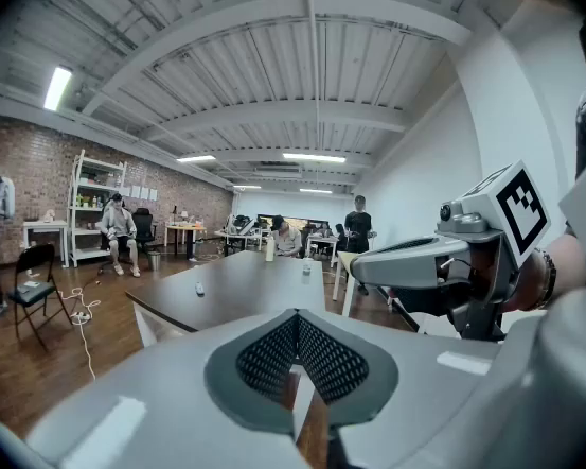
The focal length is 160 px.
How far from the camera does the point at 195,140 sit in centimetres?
345.9

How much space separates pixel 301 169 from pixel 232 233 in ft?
10.06

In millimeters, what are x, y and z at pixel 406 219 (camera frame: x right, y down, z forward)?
(1679, -229, 2064)

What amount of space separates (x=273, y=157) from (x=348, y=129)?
1.95m

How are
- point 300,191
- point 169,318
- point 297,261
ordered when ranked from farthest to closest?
point 300,191 → point 297,261 → point 169,318

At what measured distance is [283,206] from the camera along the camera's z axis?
17.978ft

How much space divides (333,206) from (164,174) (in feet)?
17.29

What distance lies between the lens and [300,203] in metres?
5.40

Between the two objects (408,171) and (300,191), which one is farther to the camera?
(300,191)

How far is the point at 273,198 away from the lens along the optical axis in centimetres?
552.2

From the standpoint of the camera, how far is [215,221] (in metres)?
6.16

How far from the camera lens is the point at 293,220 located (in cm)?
544.3

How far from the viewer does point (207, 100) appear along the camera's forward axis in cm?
201.5

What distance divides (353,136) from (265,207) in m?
3.65

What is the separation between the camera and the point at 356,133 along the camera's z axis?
2.72m

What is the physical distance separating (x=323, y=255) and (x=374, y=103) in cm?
411.2

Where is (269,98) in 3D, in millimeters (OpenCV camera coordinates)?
(-377, -2117, 2037)

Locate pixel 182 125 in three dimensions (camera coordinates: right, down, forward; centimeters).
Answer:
(-208.6, -203.7, 234.1)

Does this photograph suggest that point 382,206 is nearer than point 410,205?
No

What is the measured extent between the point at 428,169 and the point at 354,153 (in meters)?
2.46

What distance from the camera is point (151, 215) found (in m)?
3.10

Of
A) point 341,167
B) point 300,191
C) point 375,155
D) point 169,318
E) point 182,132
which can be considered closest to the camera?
point 169,318

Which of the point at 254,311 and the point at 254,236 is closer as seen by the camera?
the point at 254,311
